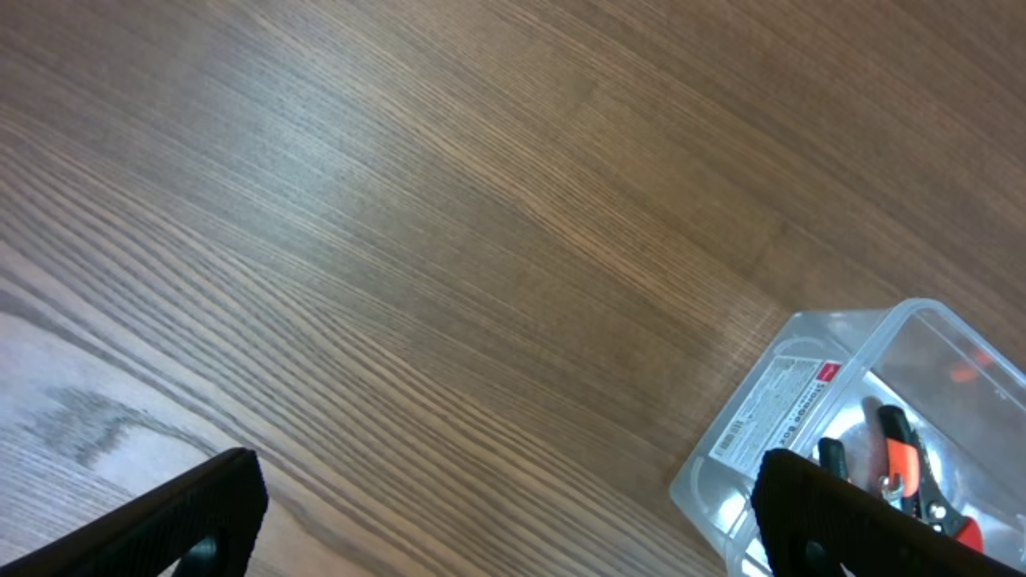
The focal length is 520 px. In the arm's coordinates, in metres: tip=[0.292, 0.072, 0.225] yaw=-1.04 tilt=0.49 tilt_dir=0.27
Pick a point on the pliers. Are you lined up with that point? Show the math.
Pliers: pixel (909, 489)
Where the gripper would land: (461, 347)
Gap right in the image ≈ 0.313 m
Gap up in the image ≈ -0.098 m
Image right, in the arm's axes = (cos(yaw), sin(yaw)) = (cos(-1.04), sin(-1.04)) = (0.506, -0.862)
Image up, in the arm's axes = (-sin(yaw), cos(yaw)) = (0.862, 0.506)
Move = gap right × image right + gap up × image up = 0.313 × (0.506, -0.862) + (-0.098) × (0.862, 0.506) = (0.074, -0.319) m
Target = tip + move = (0.292, 0.072) + (0.074, -0.319) = (0.366, -0.247) m
Length of the move = √(0.074² + (-0.319)²) = 0.327 m
Lined up (within 0.02 m)? 0.327 ≥ 0.02, so no
